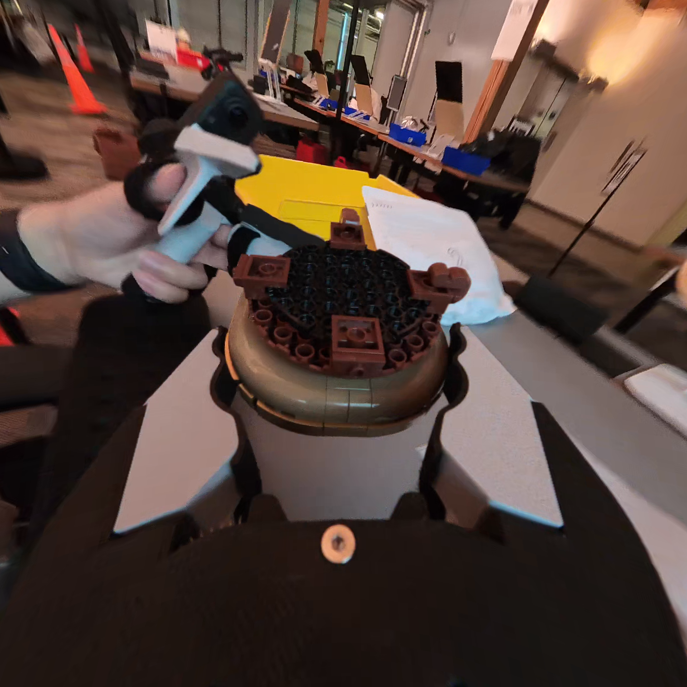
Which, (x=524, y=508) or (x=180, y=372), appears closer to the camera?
(x=524, y=508)

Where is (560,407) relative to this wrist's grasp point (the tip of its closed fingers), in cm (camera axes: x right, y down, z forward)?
(25.4, 8.8, 18.3)

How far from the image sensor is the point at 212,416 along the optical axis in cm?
8.0

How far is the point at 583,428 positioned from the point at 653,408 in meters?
0.15

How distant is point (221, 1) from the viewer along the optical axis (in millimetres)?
4818

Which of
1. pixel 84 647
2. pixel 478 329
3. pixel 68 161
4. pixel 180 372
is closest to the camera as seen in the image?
pixel 84 647

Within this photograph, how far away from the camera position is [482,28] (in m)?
4.70

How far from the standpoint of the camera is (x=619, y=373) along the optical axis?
431 mm

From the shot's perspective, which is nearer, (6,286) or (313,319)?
(313,319)

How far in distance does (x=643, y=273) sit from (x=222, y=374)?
6145mm

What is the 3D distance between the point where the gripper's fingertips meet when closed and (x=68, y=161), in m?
3.44

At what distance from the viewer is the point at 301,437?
0.23 meters

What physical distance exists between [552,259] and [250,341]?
4.51 metres

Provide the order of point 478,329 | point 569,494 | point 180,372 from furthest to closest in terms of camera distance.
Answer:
point 478,329 > point 180,372 > point 569,494

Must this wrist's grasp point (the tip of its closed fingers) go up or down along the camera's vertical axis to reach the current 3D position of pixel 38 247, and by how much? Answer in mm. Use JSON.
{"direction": "up", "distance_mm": 55}

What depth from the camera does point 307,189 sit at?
21.48 inches

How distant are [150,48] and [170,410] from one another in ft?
14.66

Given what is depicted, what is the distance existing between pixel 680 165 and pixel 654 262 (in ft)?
5.28

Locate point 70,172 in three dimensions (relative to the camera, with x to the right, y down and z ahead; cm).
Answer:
(-207.6, -130.1, 219.0)

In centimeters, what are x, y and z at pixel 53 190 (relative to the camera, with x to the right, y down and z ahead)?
(-192.7, -101.9, 191.5)

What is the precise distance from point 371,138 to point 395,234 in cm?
317.5

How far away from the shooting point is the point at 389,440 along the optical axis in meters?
0.25

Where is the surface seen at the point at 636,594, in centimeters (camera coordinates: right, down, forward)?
(4.8, 4.1, 4.7)

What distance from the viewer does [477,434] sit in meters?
0.07

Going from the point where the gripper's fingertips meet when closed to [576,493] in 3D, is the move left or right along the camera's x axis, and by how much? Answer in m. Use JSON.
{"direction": "right", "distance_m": 0.051}

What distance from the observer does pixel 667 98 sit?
481.7cm

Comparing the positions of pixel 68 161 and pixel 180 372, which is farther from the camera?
pixel 68 161
